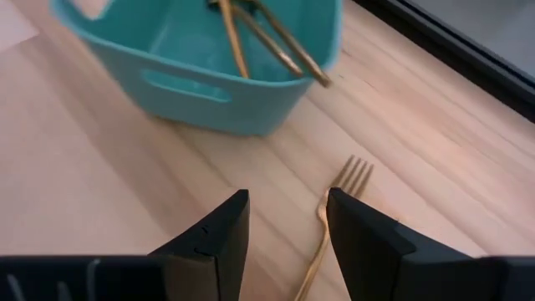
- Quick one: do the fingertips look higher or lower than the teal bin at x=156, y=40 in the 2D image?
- Lower.
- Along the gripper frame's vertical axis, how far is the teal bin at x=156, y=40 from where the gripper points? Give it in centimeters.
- Up 6.4 centimetres.
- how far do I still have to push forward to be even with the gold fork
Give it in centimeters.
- ~8.0 centimetres.
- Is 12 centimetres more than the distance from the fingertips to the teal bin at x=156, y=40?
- No.
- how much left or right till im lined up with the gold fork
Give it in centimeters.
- Right 5.0 centimetres.
